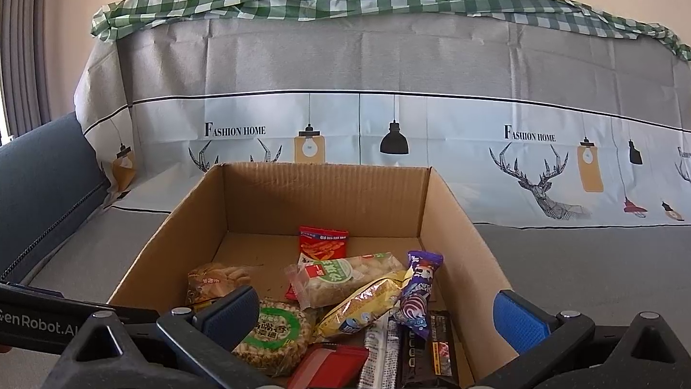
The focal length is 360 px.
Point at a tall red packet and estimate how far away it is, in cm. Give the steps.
Location: (322, 245)
Edges: (300, 245), (346, 245)
Apparent size = 346 − 300 = 46 px
Actual size ≈ 5.8 cm
Distance = focal length × actual size ÷ apparent size = 360 × 5.8 ÷ 46 = 45.4 cm
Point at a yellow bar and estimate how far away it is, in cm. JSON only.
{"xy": [362, 307], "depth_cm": 30.5}
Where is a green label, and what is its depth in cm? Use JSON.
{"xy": [274, 336], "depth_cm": 28.4}
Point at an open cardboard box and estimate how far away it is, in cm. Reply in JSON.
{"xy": [471, 234], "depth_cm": 31.6}
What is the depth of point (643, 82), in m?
0.749
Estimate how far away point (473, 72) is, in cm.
70.2
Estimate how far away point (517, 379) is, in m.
0.061
